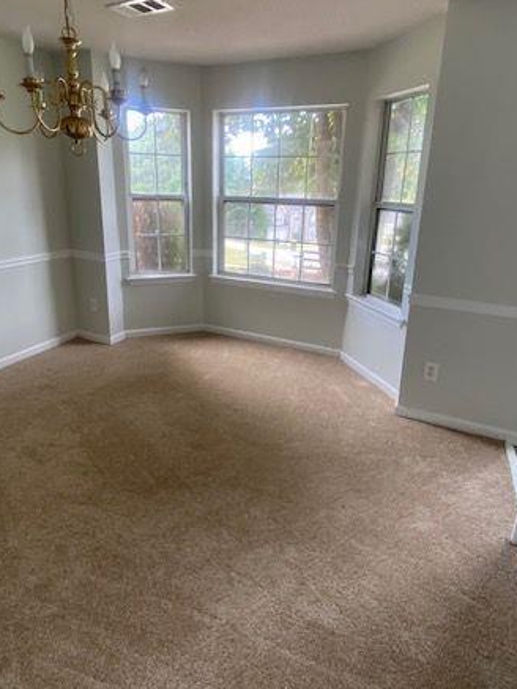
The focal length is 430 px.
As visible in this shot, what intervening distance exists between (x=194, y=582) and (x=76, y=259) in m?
3.01

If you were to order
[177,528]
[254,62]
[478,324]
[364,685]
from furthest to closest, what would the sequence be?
[254,62]
[478,324]
[177,528]
[364,685]

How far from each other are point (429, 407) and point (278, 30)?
2.66m

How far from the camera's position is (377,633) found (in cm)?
162

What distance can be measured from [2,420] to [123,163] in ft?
7.30

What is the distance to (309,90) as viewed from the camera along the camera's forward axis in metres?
3.21

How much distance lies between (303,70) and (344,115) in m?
0.50

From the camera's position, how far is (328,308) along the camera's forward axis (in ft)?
12.3

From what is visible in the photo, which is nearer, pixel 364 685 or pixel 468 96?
pixel 364 685

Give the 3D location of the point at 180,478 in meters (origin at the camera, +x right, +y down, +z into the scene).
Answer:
(-0.41, 0.67, 2.32)

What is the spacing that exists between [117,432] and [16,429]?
0.62 meters

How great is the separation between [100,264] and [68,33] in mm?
2384

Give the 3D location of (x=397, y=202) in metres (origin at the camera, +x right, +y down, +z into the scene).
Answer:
(1.02, -1.06, 3.05)

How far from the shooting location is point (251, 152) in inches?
143

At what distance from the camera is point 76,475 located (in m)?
2.31

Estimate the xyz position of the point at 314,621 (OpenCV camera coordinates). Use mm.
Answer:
(192, 947, 1647)

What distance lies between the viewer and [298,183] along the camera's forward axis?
357 cm

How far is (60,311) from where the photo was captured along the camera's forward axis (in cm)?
387

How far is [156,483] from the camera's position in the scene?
2.28 m

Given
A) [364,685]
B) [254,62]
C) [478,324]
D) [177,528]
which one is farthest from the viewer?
[254,62]

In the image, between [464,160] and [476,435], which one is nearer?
[464,160]

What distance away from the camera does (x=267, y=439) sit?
2675 millimetres

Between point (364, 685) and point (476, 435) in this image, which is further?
point (476, 435)
